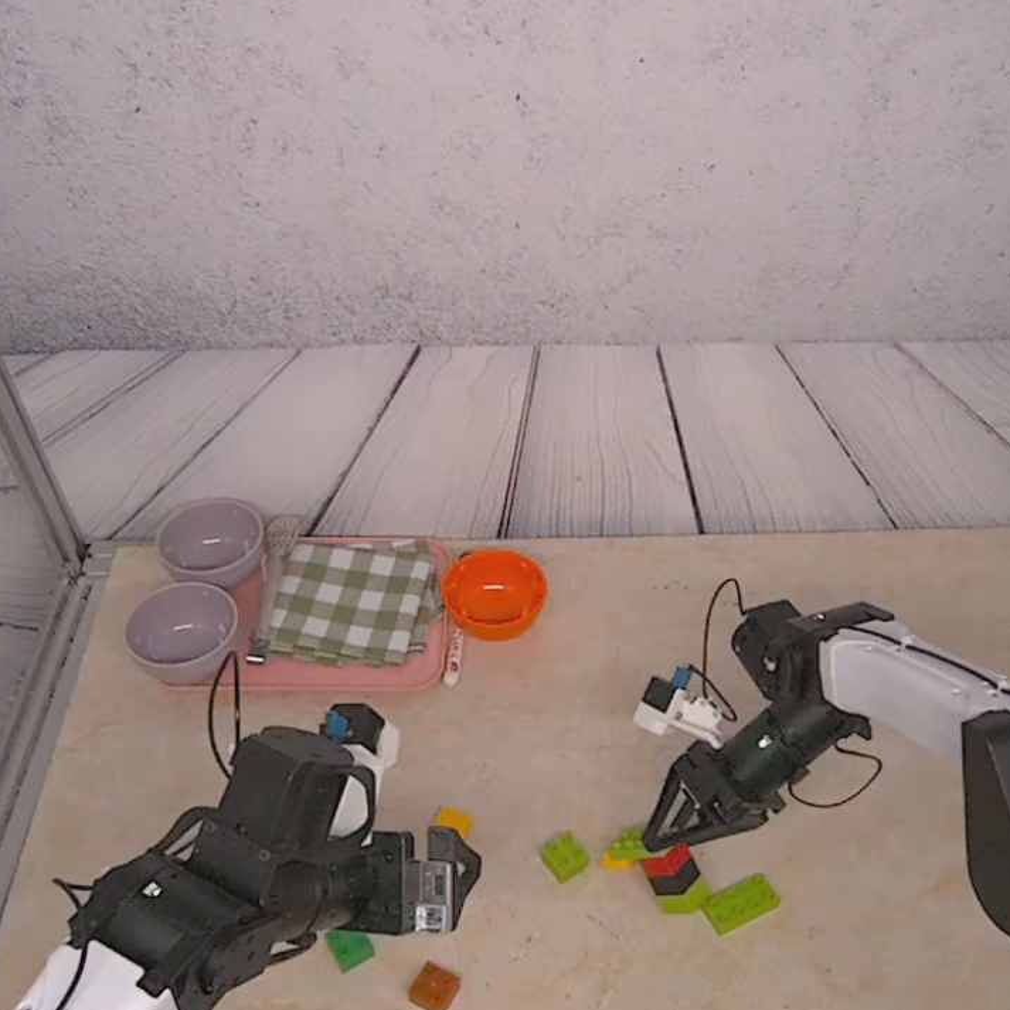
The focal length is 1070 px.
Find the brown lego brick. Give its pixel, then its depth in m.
(431, 988), 0.883 m
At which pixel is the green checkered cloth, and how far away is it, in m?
(370, 602), 1.166 m
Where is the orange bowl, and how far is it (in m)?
(495, 595), 1.139 m
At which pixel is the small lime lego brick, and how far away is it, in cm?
(567, 857), 96.0 cm
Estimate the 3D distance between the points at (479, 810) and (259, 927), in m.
0.47
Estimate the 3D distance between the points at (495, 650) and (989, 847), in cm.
61.7
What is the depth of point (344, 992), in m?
0.90
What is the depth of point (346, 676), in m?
1.12
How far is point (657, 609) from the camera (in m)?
1.18
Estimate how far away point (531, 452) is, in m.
1.18
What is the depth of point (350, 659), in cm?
112.2
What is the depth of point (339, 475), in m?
1.20
